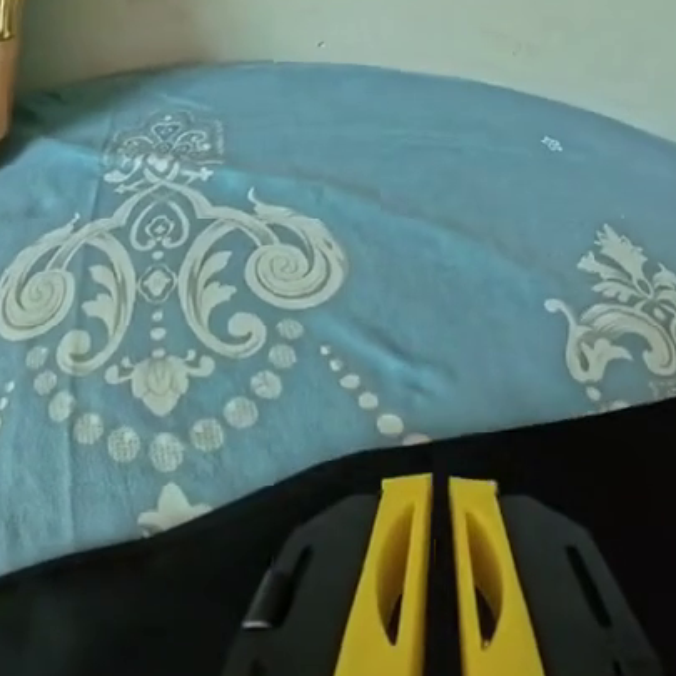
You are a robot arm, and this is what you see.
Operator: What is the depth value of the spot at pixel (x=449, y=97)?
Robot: roughly 23 inches
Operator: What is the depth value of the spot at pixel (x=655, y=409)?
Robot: roughly 12 inches
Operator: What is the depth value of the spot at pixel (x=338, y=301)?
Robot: roughly 14 inches
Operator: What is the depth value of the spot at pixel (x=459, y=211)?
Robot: roughly 17 inches
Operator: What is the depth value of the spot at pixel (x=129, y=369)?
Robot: roughly 12 inches
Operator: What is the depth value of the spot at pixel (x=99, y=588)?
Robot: roughly 8 inches
